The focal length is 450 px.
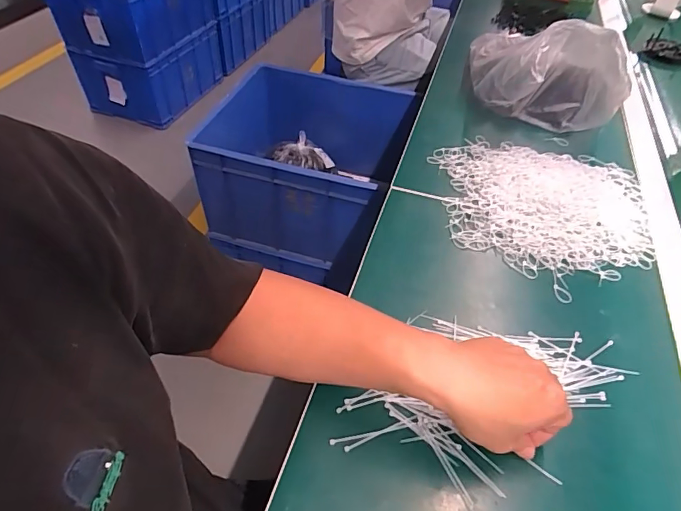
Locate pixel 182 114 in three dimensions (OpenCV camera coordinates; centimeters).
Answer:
(-75.1, -67.6, 211.9)

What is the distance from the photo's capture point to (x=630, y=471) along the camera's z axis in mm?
393

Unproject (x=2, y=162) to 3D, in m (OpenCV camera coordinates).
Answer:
(-0.142, -0.040, 0.189)

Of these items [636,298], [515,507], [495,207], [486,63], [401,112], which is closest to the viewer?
[515,507]

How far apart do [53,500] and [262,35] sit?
106.66 inches

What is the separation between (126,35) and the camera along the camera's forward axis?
1.720 m

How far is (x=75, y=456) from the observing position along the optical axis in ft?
0.668

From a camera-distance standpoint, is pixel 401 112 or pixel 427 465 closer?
pixel 427 465

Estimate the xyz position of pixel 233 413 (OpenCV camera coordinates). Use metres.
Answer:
(-0.238, 0.351, 1.016)

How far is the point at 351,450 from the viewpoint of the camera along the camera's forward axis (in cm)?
39.6

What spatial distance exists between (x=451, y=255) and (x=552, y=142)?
34.5 centimetres

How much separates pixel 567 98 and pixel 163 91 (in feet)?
5.645

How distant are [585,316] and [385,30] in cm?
103.7

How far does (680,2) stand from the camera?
112.1 centimetres

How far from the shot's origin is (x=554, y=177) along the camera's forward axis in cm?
63.4

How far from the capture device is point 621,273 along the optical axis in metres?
0.543

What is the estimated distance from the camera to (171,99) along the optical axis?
2007 millimetres

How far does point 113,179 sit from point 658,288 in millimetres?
580

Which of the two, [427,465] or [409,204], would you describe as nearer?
[427,465]

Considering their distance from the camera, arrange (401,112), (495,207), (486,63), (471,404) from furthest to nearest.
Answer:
(401,112), (486,63), (495,207), (471,404)

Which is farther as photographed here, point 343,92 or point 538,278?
point 343,92

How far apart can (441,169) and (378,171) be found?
0.742 metres

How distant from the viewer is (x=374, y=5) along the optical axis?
121.2cm
